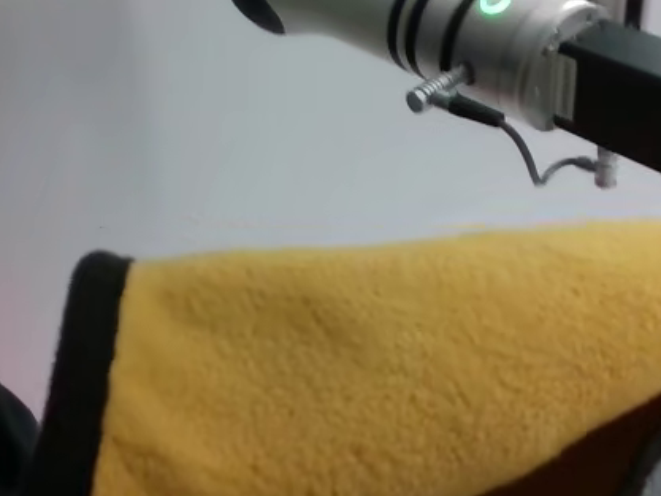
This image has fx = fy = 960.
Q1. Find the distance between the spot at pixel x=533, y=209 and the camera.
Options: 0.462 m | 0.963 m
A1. 0.963 m

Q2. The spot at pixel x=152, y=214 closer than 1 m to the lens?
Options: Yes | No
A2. Yes

